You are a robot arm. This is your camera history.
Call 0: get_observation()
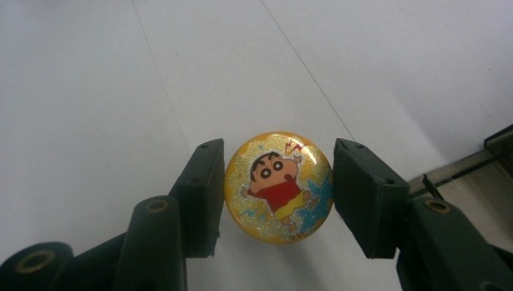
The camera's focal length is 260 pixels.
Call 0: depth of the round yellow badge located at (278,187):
3.3 inches
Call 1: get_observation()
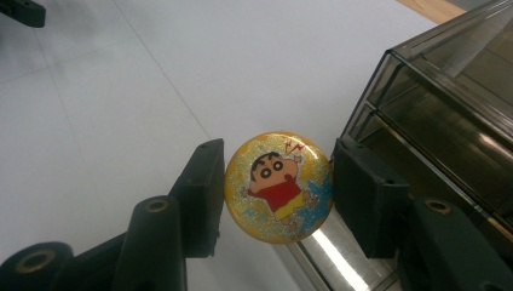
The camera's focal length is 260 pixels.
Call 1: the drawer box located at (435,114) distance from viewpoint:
4.6 inches
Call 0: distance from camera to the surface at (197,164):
3.1 inches
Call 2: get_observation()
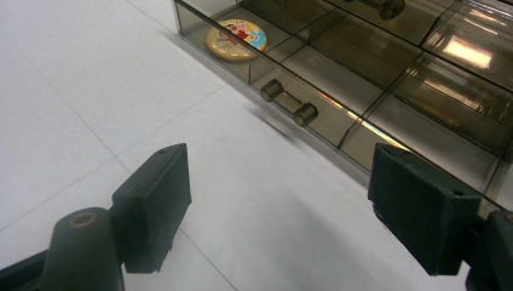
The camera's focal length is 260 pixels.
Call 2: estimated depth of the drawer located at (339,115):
5.2 inches
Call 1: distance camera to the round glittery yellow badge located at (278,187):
3.4 inches
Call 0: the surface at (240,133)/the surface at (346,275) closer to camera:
The surface at (346,275)
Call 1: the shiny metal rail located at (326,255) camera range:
6.6 inches
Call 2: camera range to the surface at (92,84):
6.6 inches
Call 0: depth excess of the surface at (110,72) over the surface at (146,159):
0.9 inches
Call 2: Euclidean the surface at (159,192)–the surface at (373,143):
4.0 inches
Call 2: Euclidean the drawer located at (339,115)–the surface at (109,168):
4.8 inches
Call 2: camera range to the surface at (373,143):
5.0 inches
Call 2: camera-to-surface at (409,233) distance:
3.0 inches
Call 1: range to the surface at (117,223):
6.9 inches
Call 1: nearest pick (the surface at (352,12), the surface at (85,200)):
The surface at (85,200)
